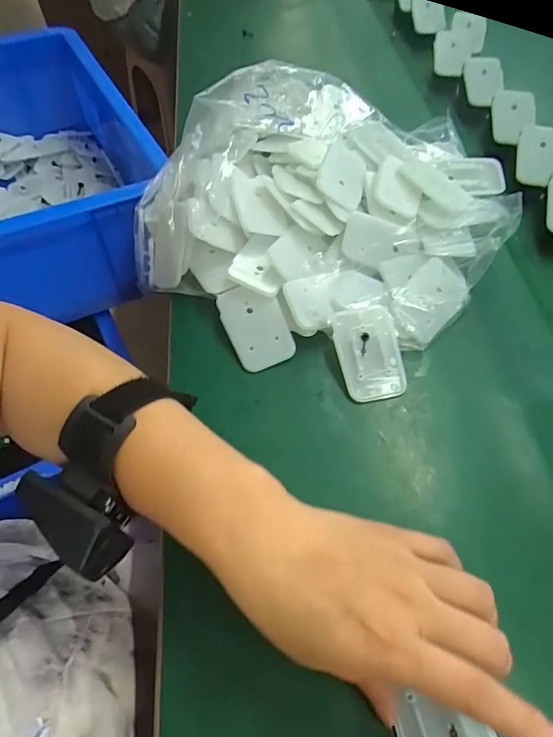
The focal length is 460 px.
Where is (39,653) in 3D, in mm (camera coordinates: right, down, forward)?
(-136, 164, 264)

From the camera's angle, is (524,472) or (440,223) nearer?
(524,472)

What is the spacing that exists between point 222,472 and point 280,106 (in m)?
0.349

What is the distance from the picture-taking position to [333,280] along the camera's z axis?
33.9 centimetres

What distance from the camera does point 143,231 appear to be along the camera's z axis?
405 mm

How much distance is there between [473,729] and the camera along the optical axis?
0.726ft

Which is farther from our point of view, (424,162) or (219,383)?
(424,162)

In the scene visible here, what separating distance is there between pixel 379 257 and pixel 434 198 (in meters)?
0.078

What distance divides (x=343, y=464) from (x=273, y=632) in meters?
0.118

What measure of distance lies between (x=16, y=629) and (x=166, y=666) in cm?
9.2

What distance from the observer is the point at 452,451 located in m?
0.301

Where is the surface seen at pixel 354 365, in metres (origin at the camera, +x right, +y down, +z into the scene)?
(0.056, -0.002, 0.326)

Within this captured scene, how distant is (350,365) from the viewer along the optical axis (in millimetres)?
327

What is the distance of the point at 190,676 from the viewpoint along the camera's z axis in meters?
0.261

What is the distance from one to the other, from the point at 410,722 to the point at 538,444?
0.577 feet

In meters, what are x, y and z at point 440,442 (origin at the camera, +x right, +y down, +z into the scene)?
(0.109, 0.049, 0.305)

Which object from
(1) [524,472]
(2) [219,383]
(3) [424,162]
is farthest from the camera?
(3) [424,162]

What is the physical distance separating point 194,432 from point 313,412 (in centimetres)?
10.6

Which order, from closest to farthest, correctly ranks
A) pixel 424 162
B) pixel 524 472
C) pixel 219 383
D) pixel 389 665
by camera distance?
1. pixel 389 665
2. pixel 524 472
3. pixel 219 383
4. pixel 424 162

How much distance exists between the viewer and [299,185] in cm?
39.2

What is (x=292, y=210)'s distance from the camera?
14.53 inches

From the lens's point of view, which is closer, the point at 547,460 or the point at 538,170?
the point at 547,460

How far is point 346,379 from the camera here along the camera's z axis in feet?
1.070
